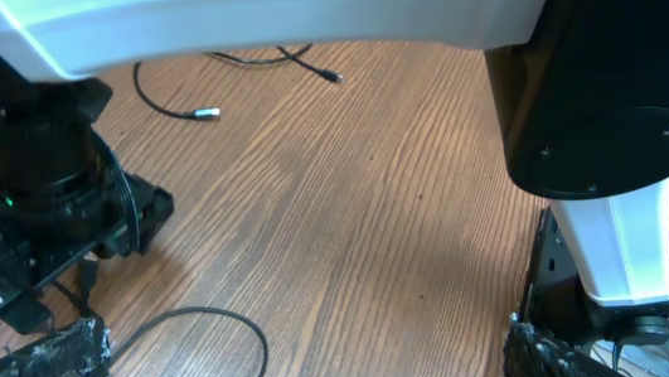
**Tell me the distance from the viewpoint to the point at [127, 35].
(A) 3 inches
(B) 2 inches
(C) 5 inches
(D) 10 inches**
C

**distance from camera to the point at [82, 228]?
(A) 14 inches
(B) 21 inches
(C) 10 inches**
C

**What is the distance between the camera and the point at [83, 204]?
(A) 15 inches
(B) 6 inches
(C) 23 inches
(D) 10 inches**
D

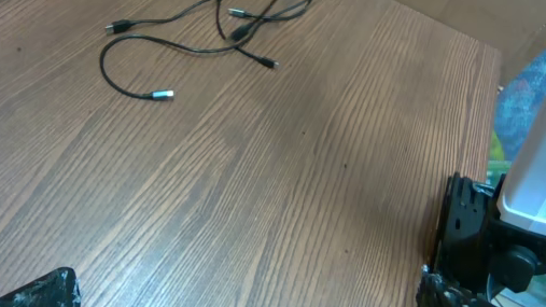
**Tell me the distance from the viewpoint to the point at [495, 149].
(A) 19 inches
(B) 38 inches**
B

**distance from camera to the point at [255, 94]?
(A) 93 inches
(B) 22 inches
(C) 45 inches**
B

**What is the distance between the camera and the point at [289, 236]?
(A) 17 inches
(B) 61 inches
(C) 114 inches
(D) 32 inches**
A

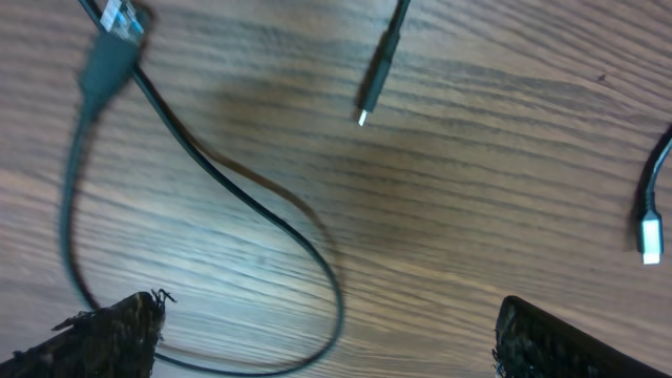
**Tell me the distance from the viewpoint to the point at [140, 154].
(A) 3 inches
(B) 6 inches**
B

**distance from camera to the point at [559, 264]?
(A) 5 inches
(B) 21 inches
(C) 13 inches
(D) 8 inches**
D

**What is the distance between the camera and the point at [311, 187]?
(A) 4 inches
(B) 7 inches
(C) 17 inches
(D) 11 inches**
B

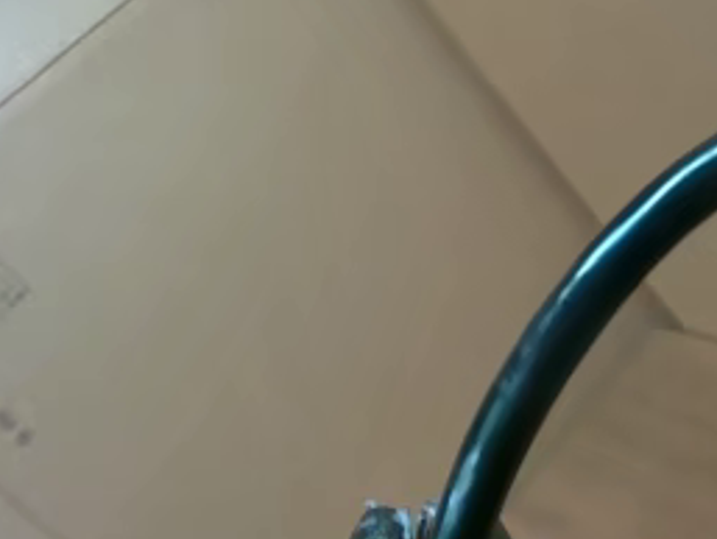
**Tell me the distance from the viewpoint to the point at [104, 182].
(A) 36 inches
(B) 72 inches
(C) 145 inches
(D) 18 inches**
A

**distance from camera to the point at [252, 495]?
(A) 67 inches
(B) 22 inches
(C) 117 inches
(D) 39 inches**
D

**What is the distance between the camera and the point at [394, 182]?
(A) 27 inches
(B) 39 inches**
B

